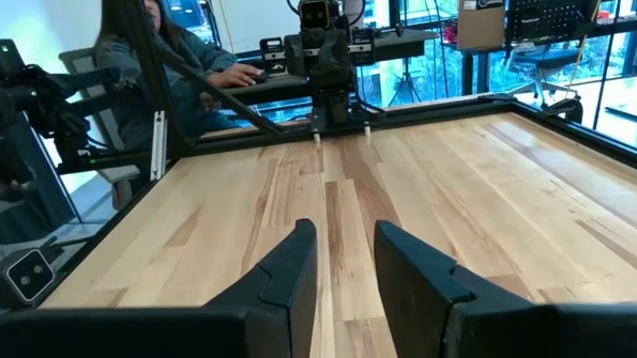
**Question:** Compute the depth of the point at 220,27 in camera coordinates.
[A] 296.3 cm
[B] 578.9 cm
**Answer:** [A]

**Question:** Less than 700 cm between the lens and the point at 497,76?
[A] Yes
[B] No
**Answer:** [A]

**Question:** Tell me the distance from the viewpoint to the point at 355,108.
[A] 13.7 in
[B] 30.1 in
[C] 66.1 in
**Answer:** [B]

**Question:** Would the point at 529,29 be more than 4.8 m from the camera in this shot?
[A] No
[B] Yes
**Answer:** [A]

